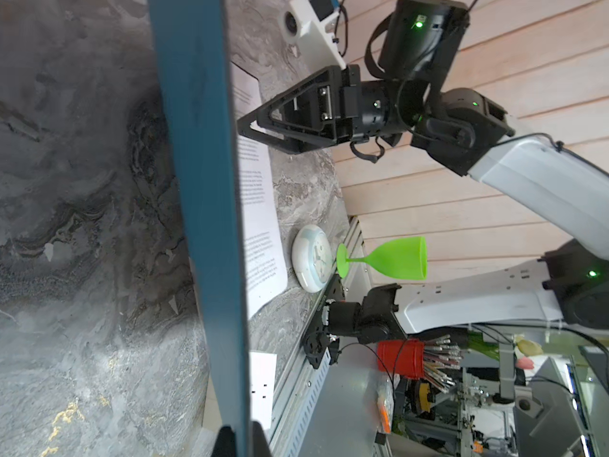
Compute the depth of the point at (64, 433) in camera coordinates. Roughly is fine. Tell me briefly.
Answer:
8 inches.
What distance is there between the point at (133, 325) and the point at (80, 361)? Roughly is fine. Answer in a sentence.
Answer:
It comes to 2 inches.
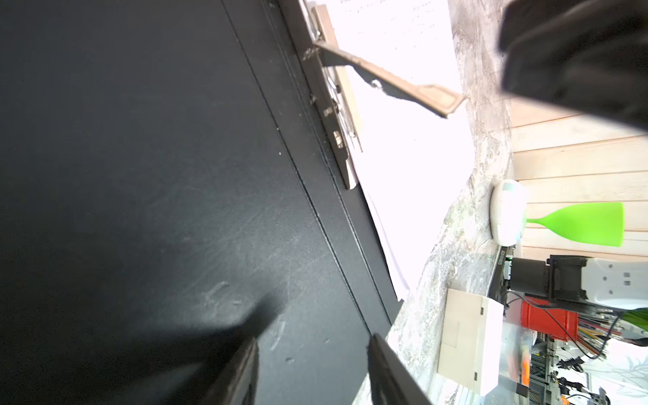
Compute the depth of the point at (348, 174) in camera coordinates. Roughly is fine. Tell me briefly.
Answer:
5 inches.
What distance is there between the point at (93, 321) and the point at (577, 42)? Roughly is fine. Answer in a sentence.
Answer:
It comes to 6 inches.
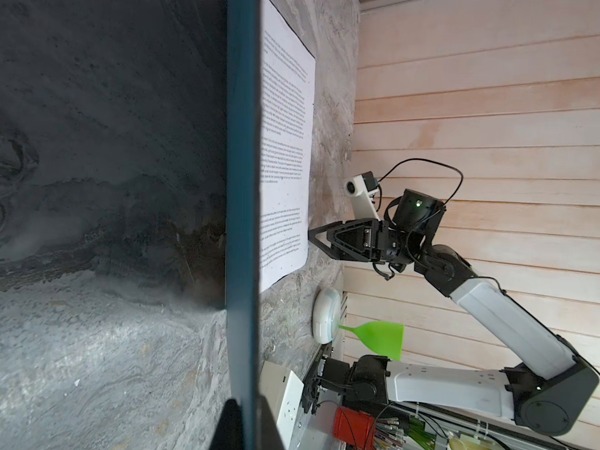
Compute the depth of the point at (168, 75) in camera coordinates. Roughly is fine. Tell me briefly.
Answer:
8 inches.
What distance is there between the point at (350, 146) and the point at (63, 224)? Roughly is fine. Answer in a sentence.
Answer:
It comes to 29 inches.
